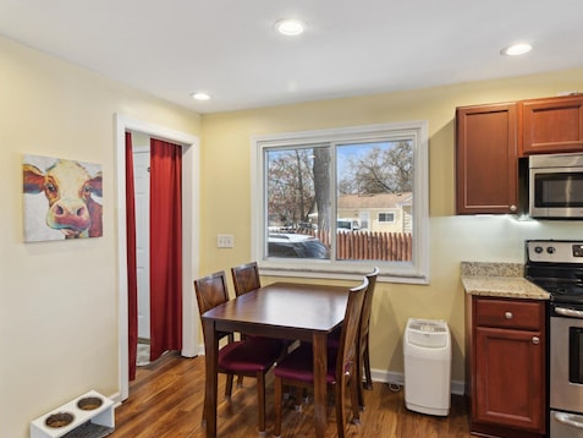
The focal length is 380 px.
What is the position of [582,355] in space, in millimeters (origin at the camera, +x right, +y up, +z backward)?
(1693, -794, -2195)

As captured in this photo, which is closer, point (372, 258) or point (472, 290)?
point (472, 290)

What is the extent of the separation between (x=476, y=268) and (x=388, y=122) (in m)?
1.39

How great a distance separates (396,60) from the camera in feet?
8.64

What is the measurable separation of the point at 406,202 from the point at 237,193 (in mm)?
1628

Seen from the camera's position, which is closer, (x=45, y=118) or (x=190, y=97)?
(x=45, y=118)

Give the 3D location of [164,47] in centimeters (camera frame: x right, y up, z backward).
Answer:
(-80, 108, -242)

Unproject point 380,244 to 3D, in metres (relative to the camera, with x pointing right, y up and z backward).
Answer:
(0.80, -0.22, -3.39)

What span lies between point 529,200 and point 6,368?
11.3 ft

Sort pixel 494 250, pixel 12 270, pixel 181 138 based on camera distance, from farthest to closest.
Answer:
pixel 181 138
pixel 494 250
pixel 12 270

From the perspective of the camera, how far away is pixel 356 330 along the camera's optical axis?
2478 millimetres

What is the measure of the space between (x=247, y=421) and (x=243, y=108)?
8.99ft

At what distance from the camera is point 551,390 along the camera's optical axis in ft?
7.37

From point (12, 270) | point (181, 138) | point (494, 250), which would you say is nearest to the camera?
point (12, 270)

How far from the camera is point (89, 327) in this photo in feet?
8.92

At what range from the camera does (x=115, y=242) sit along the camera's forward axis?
2.92m

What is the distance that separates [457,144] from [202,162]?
2427 millimetres

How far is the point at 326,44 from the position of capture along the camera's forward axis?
2390 mm

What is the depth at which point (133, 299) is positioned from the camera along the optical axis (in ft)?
10.9

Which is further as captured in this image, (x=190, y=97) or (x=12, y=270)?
(x=190, y=97)

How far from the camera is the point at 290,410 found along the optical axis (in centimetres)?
279

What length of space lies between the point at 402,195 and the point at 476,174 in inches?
26.9

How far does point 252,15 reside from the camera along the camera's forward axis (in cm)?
203
